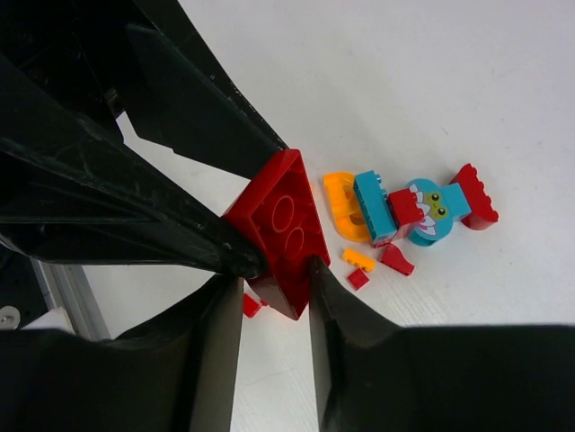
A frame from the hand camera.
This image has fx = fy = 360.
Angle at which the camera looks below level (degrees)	72
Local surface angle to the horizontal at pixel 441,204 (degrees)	2
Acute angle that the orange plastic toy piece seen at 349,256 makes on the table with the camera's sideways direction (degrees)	27
